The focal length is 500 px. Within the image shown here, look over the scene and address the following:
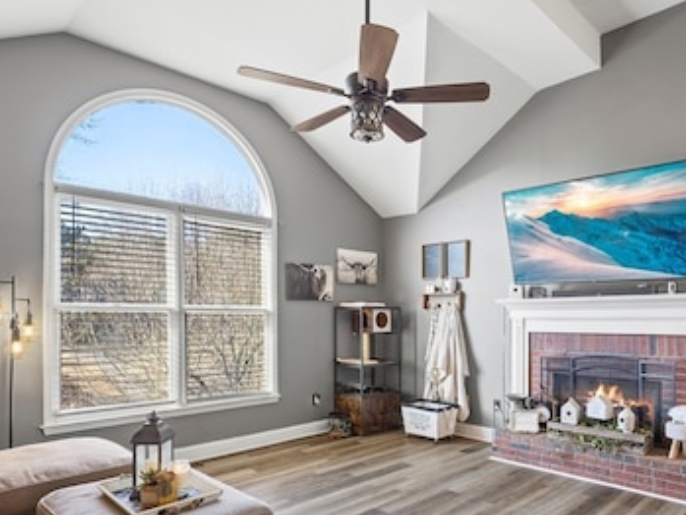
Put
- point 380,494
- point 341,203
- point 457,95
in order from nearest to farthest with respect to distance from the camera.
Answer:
point 457,95, point 380,494, point 341,203

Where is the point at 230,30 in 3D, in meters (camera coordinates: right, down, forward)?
(-0.79, -1.70, 4.26)

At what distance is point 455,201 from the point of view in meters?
5.43

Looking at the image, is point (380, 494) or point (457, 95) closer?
point (457, 95)

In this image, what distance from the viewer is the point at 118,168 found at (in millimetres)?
4600

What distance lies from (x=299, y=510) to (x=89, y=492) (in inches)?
50.1

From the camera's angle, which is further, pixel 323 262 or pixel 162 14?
pixel 323 262

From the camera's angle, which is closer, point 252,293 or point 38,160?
point 38,160

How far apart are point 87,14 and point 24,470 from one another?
3.12 metres

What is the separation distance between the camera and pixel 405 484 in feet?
11.8

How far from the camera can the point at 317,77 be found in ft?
15.8

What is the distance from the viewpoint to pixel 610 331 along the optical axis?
3915 mm

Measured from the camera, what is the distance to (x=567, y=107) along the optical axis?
456 cm

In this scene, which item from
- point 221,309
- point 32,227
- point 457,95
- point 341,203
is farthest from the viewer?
point 341,203

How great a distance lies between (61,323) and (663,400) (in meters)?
4.74

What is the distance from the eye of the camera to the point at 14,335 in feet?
12.4

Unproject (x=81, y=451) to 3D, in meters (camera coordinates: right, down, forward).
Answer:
(-1.53, 1.18, 3.21)

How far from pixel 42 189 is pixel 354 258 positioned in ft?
9.69

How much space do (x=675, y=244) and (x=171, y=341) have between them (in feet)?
13.9

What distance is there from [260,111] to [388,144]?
1322 millimetres

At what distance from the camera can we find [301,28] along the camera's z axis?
4168 millimetres

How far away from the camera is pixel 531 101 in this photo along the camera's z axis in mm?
4883

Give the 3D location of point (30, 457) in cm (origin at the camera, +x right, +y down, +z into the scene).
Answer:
(-176, 117, 312)
